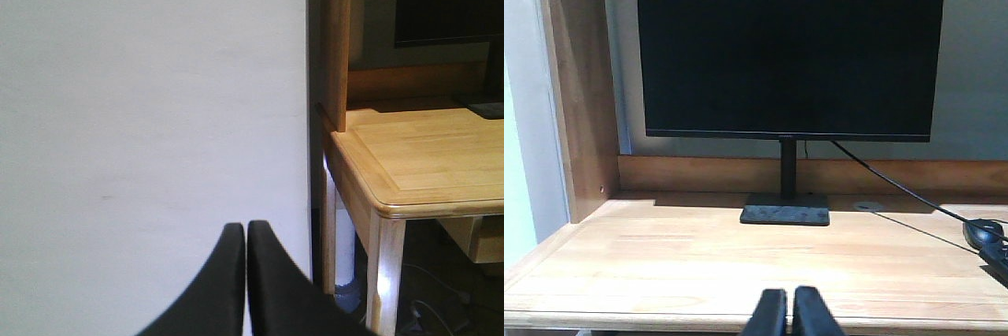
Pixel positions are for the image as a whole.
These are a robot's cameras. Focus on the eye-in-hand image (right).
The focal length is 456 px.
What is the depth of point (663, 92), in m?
0.848
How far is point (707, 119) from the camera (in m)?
0.866
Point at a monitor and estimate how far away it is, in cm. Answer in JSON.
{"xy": [790, 64], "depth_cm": 82.9}
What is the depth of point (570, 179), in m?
0.819
